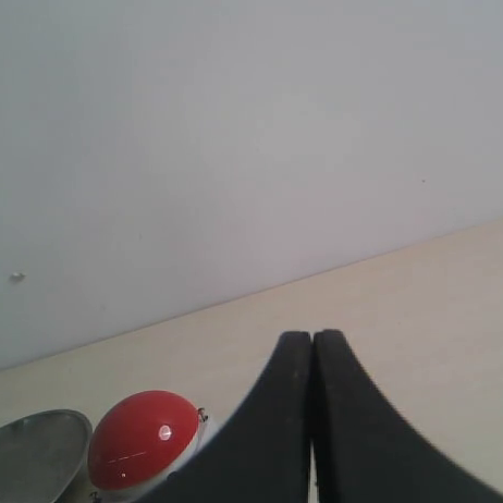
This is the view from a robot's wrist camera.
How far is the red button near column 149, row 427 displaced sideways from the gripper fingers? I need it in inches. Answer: Around 5 inches left.
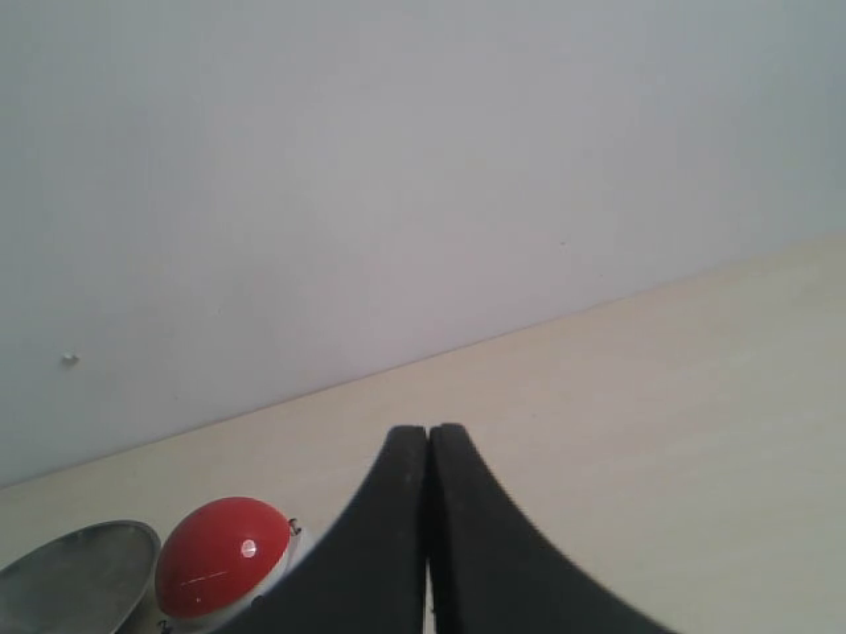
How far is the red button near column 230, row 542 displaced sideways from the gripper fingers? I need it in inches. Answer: Around 5 inches left.
